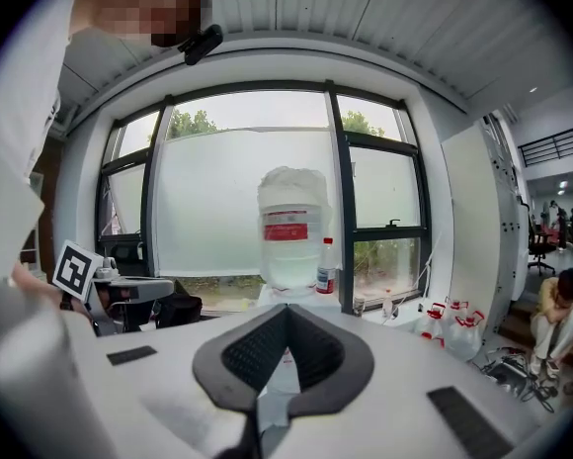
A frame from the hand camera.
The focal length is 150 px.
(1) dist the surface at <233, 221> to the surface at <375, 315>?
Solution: That's roughly 1.372m.
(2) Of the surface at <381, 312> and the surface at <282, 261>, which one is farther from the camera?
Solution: That would be the surface at <381, 312>.
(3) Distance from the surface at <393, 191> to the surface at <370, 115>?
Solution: My estimate is 0.874m.
